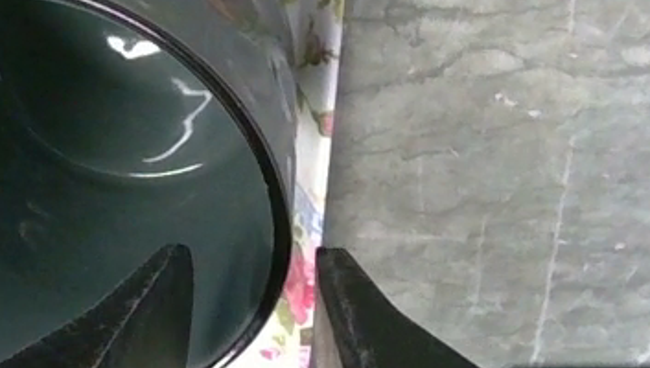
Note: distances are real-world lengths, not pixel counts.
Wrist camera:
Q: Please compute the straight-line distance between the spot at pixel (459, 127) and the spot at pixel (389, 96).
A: About 2.2 cm
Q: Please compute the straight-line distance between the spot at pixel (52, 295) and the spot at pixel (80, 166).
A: About 4.4 cm
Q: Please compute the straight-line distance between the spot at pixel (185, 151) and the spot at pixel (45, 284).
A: About 5.2 cm
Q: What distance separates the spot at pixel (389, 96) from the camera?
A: About 22.5 cm
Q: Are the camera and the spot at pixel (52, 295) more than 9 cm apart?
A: Yes
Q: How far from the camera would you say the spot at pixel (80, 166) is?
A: About 21.0 cm
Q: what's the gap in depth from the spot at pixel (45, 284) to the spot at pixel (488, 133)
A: About 5.2 cm
